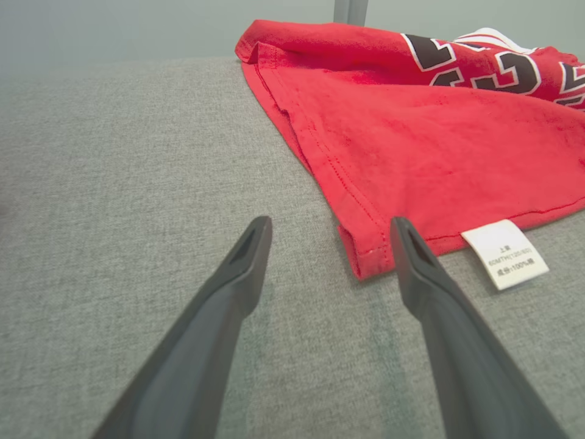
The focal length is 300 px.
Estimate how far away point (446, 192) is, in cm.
15.6
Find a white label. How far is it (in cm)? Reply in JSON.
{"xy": [504, 253], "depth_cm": 13.1}
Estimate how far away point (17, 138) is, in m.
0.182
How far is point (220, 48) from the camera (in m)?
0.561
